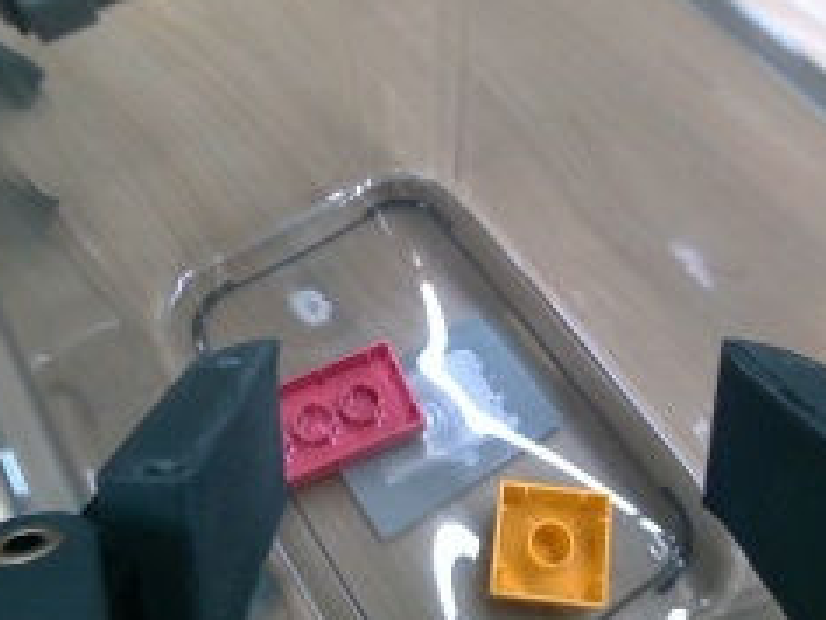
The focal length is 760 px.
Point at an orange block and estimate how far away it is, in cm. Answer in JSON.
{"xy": [554, 520], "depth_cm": 22.7}
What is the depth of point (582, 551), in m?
0.225
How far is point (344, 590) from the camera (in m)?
0.230
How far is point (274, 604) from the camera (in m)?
0.230
